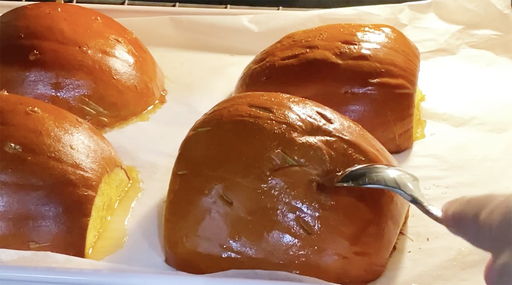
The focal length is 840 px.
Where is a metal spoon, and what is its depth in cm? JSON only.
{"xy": [390, 184], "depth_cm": 52.7}
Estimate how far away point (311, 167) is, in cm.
54.3
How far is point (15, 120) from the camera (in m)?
0.59
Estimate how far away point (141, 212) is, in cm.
62.5
